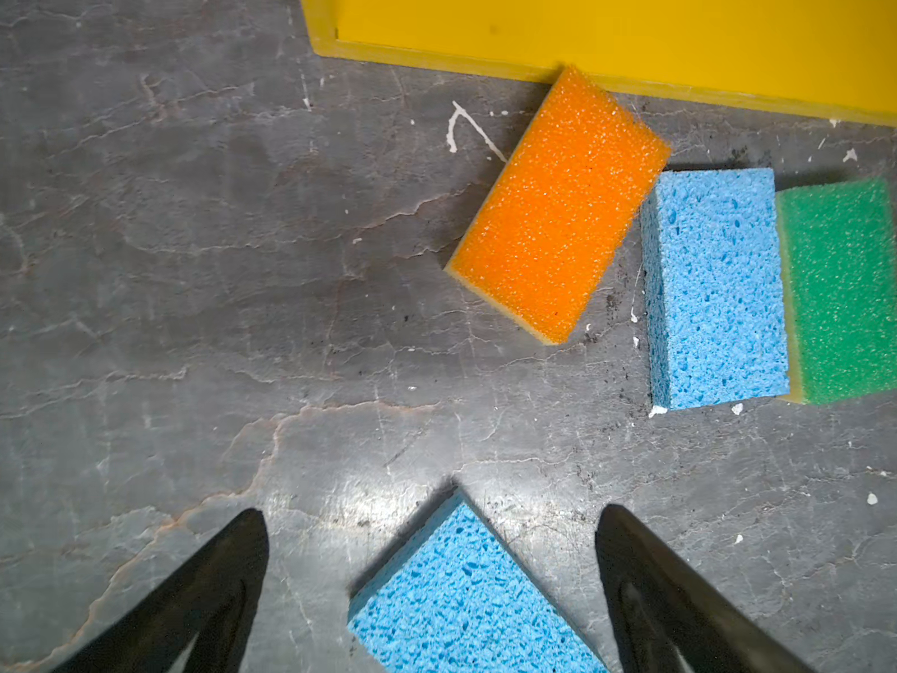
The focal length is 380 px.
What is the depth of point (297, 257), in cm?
18.8
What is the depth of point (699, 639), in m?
0.062
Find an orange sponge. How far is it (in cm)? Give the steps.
Location: (578, 178)
Edge pixels: (502, 310), (621, 107)
Size in pixels = sqrt((621 - 502)**2 + (310 - 107)**2) = 235 px
Actual size ~ 11.6 cm
Distance = focal length * actual size / size in pixels = 380 * 11.6 / 235 = 18.8 cm
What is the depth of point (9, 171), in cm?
17.1
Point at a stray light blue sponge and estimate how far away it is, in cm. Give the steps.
Location: (712, 262)
Edge pixels: (646, 292), (781, 283)
Size in pixels = sqrt((781 - 646)**2 + (292 - 283)**2) = 135 px
Actual size ~ 7.8 cm
Distance = focal length * actual size / size in pixels = 380 * 7.8 / 135 = 22.0 cm
